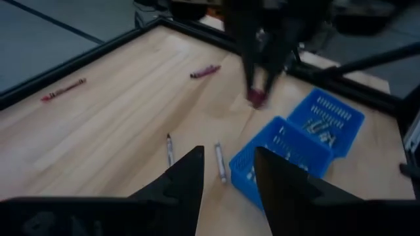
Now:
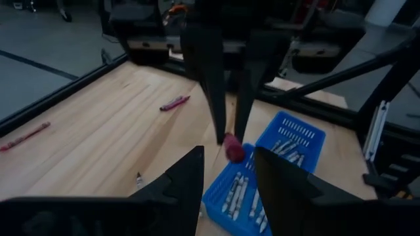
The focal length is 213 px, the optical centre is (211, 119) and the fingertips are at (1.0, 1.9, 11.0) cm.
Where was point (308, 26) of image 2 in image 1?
out of view
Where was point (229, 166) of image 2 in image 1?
[257, 136]
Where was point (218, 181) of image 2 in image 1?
[246, 149]
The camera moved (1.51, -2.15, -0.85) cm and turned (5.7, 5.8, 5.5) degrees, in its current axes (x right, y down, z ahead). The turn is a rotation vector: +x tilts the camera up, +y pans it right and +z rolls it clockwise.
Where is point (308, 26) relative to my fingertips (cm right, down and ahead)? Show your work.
Match in image 1: out of view, so can't triangulate
Estimated depth ≈ 16.0 cm
Right of the camera ≈ 7.4 cm
Down from the camera ≈ -7.1 cm
Offset = (right, down, depth) − fingertips = (7.4, -7.1, 16.0) − (1.0, 1.9, 11.0) = (6.4, -9.0, 5.0) cm
Between the fingers? no
